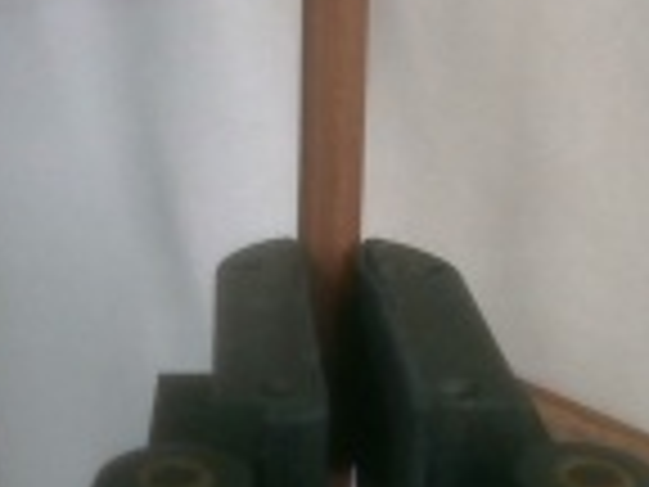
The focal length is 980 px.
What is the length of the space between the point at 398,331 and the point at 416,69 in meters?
0.096

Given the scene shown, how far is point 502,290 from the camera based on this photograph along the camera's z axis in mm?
169

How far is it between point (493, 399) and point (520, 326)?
9.8 cm

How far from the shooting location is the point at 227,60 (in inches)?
6.52

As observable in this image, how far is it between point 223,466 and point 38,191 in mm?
104

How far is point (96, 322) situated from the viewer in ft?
0.526

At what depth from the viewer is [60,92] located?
162 millimetres

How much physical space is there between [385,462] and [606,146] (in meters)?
0.107

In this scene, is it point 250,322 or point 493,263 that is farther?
point 493,263

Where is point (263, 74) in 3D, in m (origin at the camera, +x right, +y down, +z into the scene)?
(-0.011, -0.029, 0.166)

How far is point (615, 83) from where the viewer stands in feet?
0.570

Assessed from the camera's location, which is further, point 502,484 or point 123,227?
point 123,227

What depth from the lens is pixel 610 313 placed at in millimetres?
171

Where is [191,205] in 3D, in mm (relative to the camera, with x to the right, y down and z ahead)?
(-23, -6, 163)

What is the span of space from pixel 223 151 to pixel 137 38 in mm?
24

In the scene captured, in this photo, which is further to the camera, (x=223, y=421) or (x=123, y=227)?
(x=123, y=227)

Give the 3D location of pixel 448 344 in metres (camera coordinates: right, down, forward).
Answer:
(0.010, 0.008, 0.080)

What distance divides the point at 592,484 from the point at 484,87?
11.1 cm

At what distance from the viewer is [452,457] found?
0.072 meters

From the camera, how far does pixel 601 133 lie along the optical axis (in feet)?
0.567

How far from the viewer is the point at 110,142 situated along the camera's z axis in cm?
16.3
